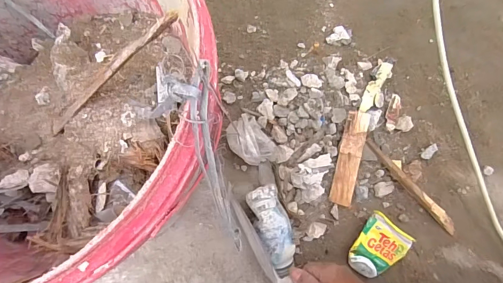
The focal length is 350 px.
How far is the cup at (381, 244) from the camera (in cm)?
53.7
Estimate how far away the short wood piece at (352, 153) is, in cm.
55.7
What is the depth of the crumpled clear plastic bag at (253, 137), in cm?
55.1
